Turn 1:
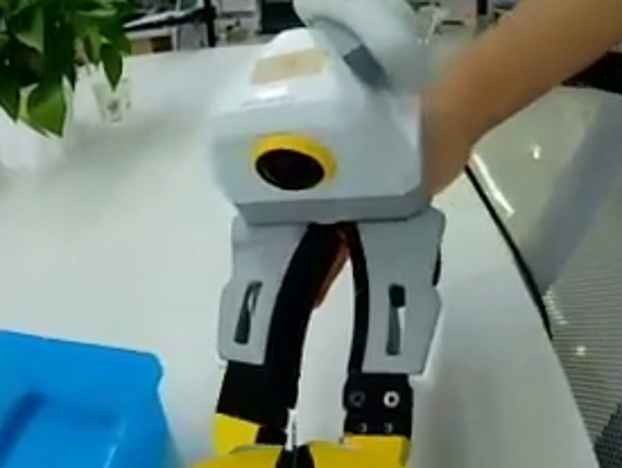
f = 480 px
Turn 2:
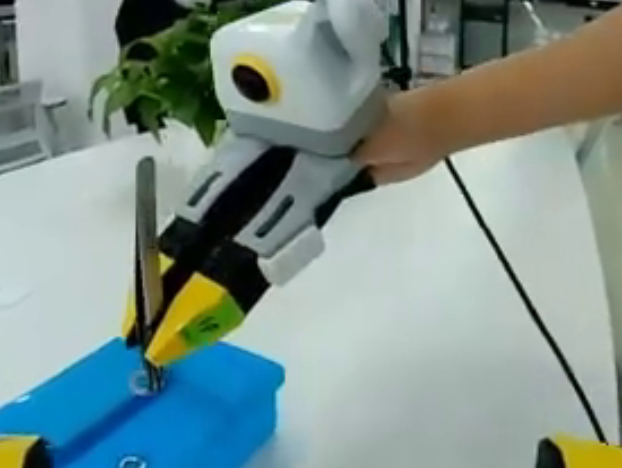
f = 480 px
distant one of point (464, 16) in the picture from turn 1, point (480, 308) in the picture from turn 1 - Point (464, 16) in the picture from turn 1
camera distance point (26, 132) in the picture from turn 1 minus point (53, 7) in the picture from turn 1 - 4.1 inches
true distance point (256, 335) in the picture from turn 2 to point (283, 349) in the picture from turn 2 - 1.2 inches
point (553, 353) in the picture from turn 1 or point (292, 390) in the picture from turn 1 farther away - Point (553, 353) in the picture from turn 1
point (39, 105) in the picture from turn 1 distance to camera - 21.0 inches
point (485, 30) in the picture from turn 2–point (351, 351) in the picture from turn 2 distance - 227.0 inches
